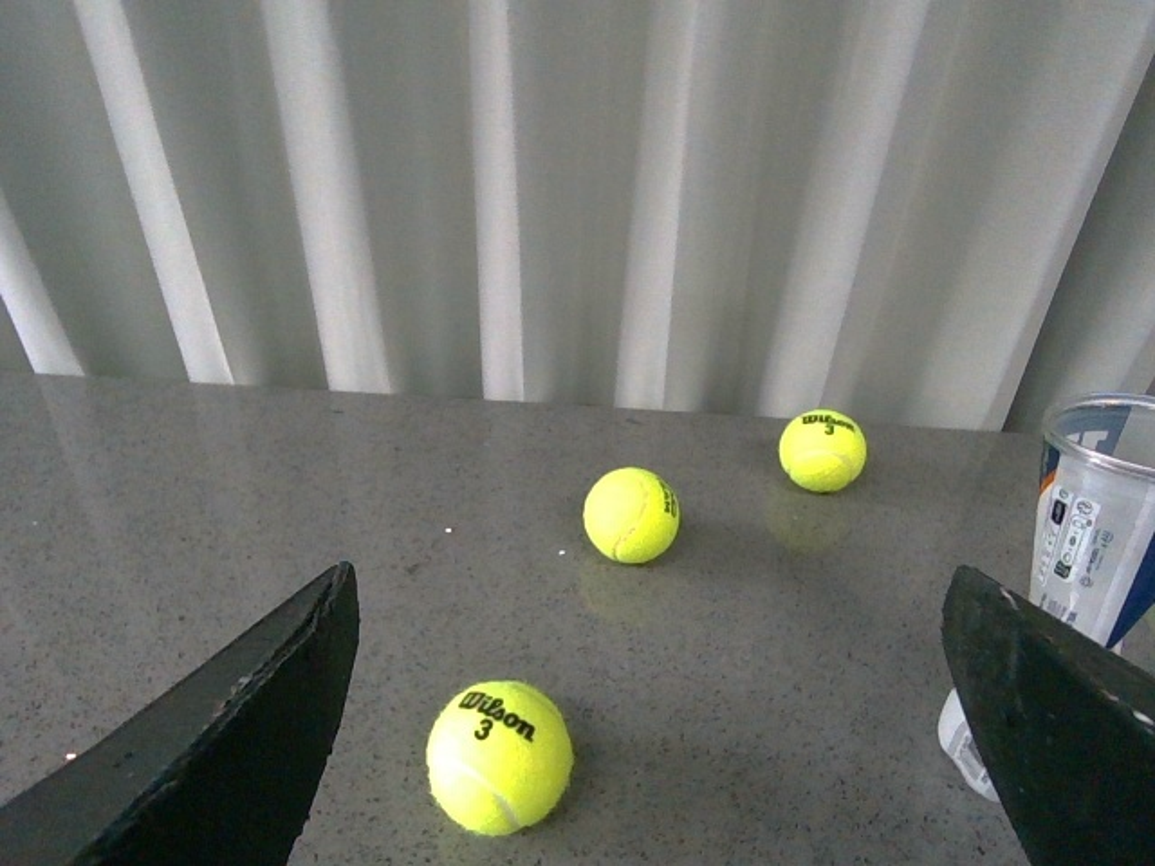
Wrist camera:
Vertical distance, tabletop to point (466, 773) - 1.9 in
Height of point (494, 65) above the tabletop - 12.0 in
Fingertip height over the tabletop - 10.4 in
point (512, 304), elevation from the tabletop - 4.2 in
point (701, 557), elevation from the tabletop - 0.0 in
